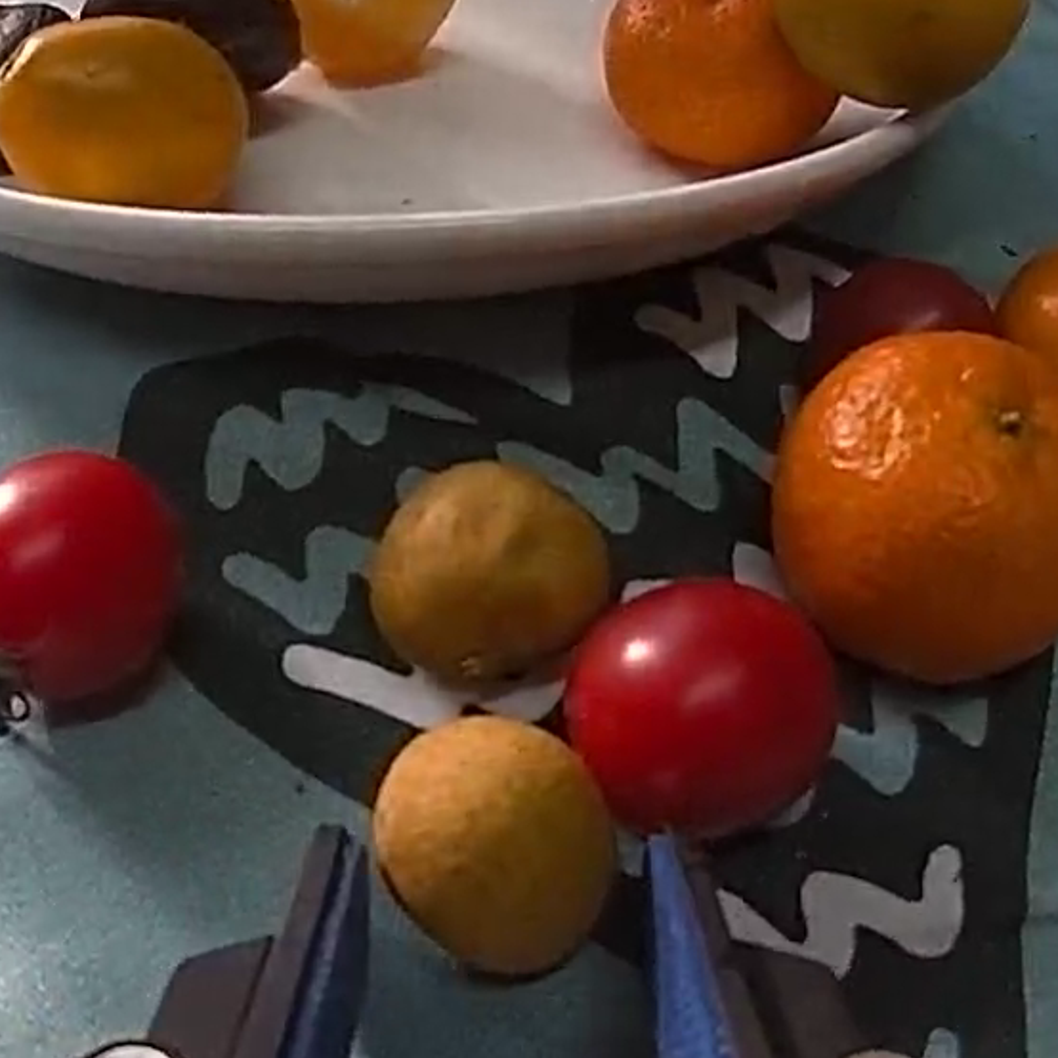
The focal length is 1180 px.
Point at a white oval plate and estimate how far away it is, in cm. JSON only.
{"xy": [493, 170], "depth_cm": 20.7}
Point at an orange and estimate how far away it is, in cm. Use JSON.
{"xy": [938, 480], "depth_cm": 12.9}
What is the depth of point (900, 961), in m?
0.13
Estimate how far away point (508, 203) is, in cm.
20.0
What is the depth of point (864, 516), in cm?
13.3
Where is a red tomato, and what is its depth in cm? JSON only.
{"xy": [705, 696], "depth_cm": 12.2}
